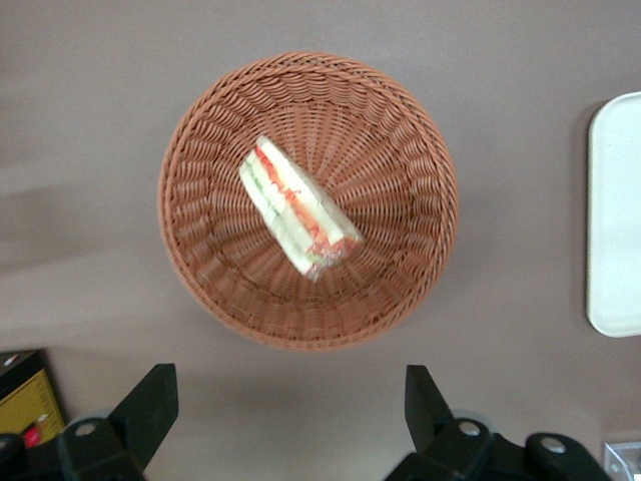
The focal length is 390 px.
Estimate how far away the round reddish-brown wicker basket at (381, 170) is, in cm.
37.6
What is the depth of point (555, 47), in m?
0.38
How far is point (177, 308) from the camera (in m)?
0.47
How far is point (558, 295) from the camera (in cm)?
44.5
